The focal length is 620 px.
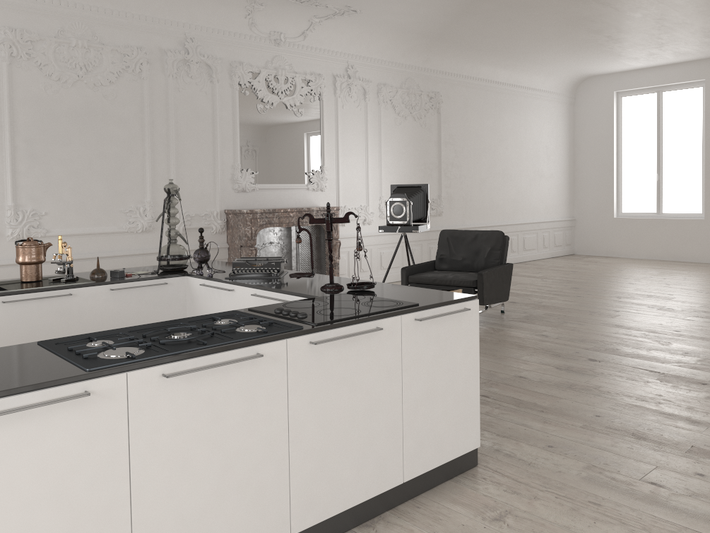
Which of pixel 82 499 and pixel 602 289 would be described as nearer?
pixel 82 499

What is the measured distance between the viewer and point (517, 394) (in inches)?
174

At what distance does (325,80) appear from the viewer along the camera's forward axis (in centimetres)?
871

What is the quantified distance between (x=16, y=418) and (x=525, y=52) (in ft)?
34.4

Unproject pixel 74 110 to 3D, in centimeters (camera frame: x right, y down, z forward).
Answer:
(-296, -164, 649)

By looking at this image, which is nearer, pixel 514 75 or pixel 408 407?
pixel 408 407

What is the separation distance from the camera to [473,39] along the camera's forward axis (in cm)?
965

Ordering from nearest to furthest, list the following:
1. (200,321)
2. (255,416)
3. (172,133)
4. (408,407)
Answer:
(255,416)
(200,321)
(408,407)
(172,133)

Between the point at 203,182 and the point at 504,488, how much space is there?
5.58 m

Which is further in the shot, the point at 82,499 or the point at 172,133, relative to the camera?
the point at 172,133

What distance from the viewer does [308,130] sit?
8589mm

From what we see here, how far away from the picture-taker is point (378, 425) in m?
2.78

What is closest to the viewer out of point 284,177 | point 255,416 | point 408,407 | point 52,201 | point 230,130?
point 255,416

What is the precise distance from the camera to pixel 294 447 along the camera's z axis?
247cm

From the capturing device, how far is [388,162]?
9.69 meters

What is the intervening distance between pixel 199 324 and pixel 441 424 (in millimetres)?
1267

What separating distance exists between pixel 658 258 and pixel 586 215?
174cm

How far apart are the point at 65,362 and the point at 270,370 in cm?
70

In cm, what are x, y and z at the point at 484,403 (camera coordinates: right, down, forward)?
(87, 91, 425)

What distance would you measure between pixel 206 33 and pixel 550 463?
6.28m

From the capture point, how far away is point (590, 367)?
5.04m

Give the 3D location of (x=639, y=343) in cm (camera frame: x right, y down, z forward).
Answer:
(261, 70, 580)

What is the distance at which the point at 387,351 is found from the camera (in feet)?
9.13
